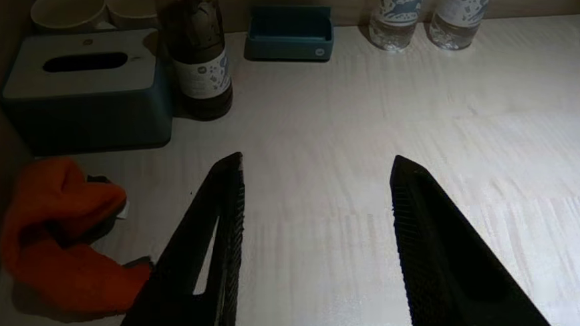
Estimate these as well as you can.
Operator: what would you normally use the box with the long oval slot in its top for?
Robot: holding and dispensing tissues
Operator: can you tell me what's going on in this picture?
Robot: a gripper's two dark fingers are held open over a pale tabletop, with an orange cloth, a box with a slotted lid, some bottles and a small blue-green tray around the left and back edges.
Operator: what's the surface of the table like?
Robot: it's pale with faint streaks running across it, like light wood grain.
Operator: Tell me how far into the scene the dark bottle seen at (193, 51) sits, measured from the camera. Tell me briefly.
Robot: Somewhere near 45.8 cm.
